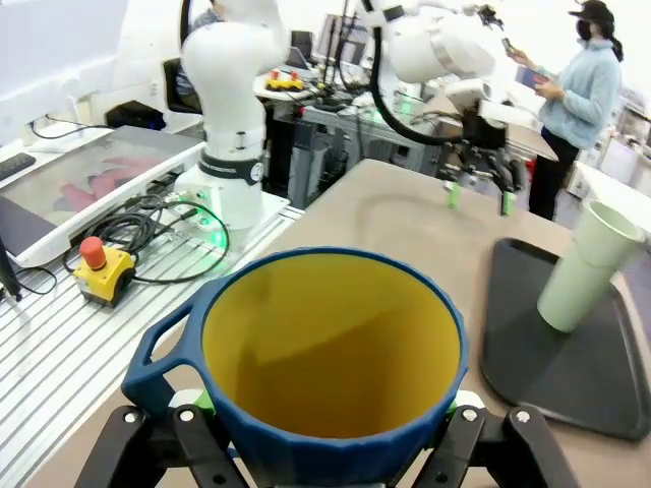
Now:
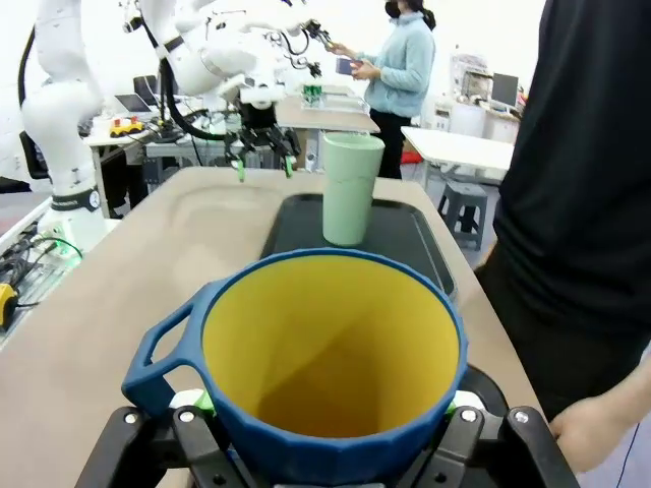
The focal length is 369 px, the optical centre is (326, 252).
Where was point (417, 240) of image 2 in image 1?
[621, 337]
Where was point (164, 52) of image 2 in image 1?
[380, 20]
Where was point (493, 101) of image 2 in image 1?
[646, 146]
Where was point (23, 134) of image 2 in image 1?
[168, 63]
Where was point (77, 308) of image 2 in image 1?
hidden
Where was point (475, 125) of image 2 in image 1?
[625, 167]
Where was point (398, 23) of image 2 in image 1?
[587, 47]
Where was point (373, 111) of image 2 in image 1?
[547, 132]
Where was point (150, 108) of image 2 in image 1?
[307, 66]
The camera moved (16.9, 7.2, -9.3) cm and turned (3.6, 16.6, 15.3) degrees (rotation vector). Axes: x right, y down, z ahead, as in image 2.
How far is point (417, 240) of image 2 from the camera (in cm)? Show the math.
Match in image 1: (621, 337)
Lens distortion: too large to triangulate
Depth ≈ 60.4 cm
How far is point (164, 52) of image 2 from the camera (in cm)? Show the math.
Match in image 1: (380, 20)
Lens distortion: too large to triangulate
Depth ≈ 64.0 cm
